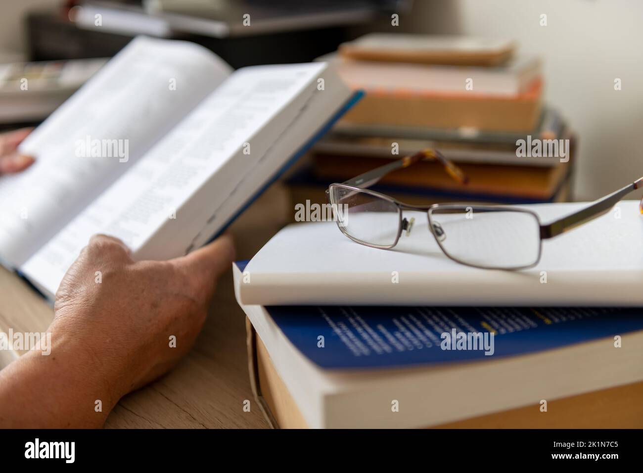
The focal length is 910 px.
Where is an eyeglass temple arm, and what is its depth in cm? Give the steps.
Position in the image: (407, 163)
Edge pixels: (344, 182), (457, 166)
Size in the image = √((457 - 344)² + (182 - 166)²) = 114 px
Physical size ≈ 7.4 cm
Distance = focal length × physical size / size in the image = 910 × 7.4 / 114 = 59.1 cm
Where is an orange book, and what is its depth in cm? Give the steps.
Position in the image: (450, 109)
Edge pixels: (351, 109), (539, 111)
Size in the image = √((539 - 351)² + (111 - 109)²) = 188 px
Physical size ≈ 14.4 cm
Distance = focal length × physical size / size in the image = 910 × 14.4 / 188 = 69.7 cm
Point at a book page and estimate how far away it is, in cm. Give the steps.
Position in the image: (188, 168)
Edge pixels: (41, 284), (319, 63)
Size in the image = √((319 - 41)² + (284 - 63)²) = 355 px
Physical size ≈ 23.0 cm
Distance = focal length × physical size / size in the image = 910 × 23.0 / 355 = 59.0 cm
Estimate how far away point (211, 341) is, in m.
0.564
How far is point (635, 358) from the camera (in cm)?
45.0
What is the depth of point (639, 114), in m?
0.740
